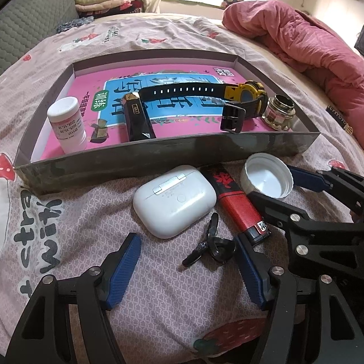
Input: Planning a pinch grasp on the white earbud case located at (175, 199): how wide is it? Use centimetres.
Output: I'd put it at 5.7 centimetres.
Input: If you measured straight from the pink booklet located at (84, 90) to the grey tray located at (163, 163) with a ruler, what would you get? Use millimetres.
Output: Somewhere around 182 millimetres.
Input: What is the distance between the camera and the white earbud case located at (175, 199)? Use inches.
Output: Estimated at 4.7 inches.
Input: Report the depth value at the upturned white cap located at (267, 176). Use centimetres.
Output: Looks like 15.3 centimetres.
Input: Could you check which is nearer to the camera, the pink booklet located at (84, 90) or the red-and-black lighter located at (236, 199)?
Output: The red-and-black lighter is in front.
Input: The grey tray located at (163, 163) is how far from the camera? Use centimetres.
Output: Approximately 13.0 centimetres.
